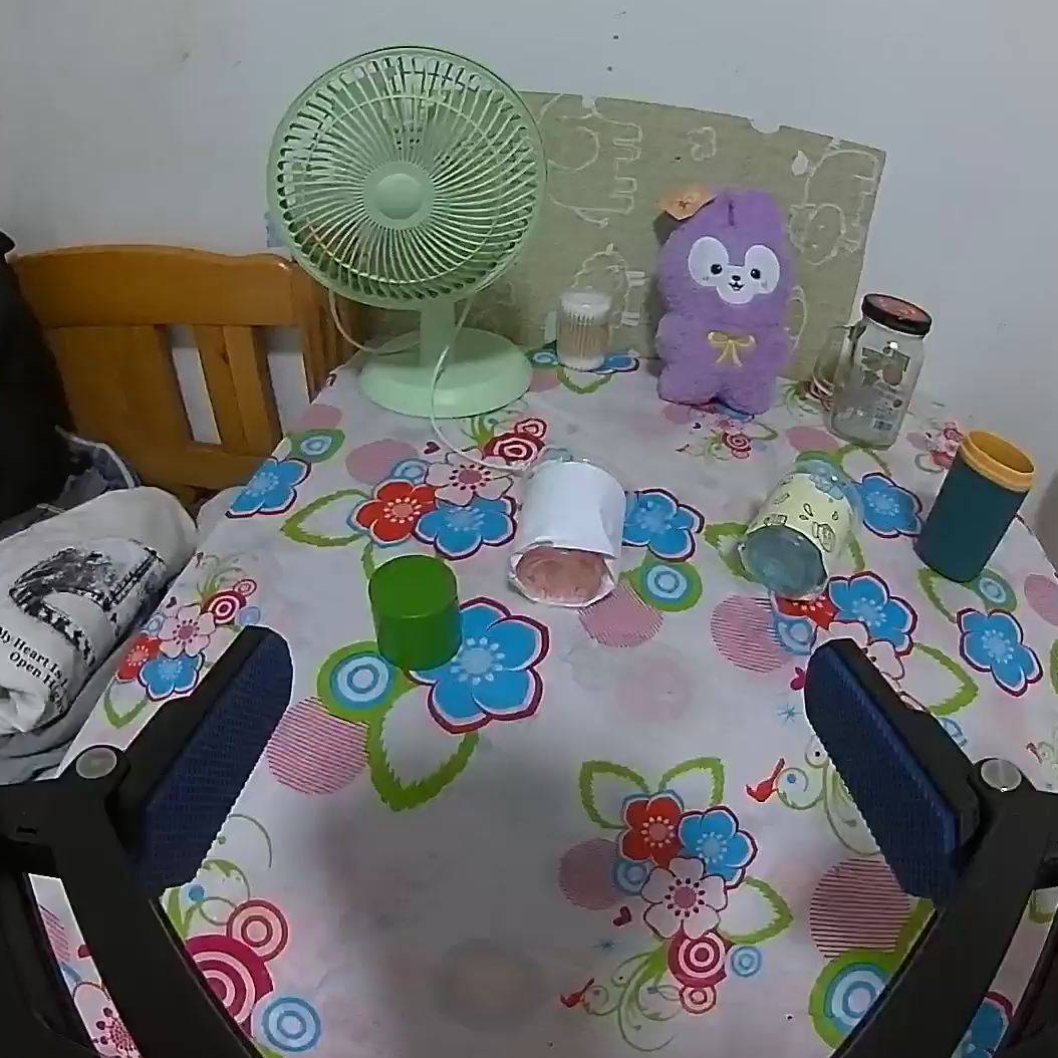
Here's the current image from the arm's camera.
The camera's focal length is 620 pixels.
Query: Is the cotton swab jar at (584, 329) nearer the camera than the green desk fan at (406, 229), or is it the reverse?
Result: The green desk fan
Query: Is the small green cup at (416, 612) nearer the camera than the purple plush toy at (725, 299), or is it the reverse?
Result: The small green cup
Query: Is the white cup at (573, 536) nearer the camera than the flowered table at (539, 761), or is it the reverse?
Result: The flowered table
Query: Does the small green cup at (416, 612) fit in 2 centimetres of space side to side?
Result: Nope
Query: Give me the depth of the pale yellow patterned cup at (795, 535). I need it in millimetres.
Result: Around 368 millimetres
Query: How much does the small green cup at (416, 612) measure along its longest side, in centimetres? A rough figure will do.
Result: Around 7 centimetres
